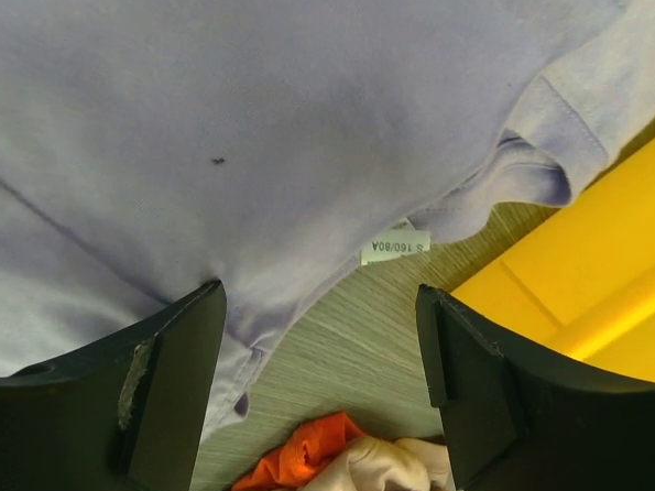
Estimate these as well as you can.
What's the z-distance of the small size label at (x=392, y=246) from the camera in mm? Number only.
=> 156
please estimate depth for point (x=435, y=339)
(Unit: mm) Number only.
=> 133
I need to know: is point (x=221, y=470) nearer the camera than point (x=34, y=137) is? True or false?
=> false
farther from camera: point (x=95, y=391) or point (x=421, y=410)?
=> point (x=421, y=410)
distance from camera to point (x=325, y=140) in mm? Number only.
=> 131
